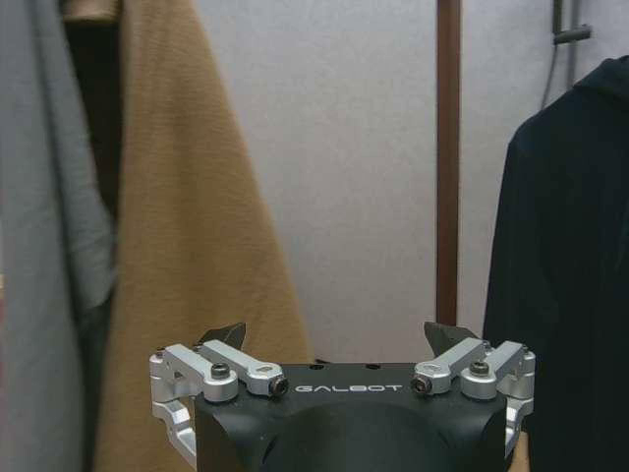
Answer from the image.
Tell me how far it is between the spot at (523, 79) and the spot at (533, 61). Measure in mm. Number only.
38
Tell me how far it is between the spot at (395, 32) and the spot at (405, 34). Measure in mm. Number only.
24
Tell me how far it is between the spot at (393, 42) and the spot at (505, 128). Measure in mm. Number only.
329
From this vantage point, how far off is the spot at (523, 79)? Measure in mm. Number only.
728
I'd like the distance from the camera to the spot at (395, 32). Measure in mm. Number only.
814
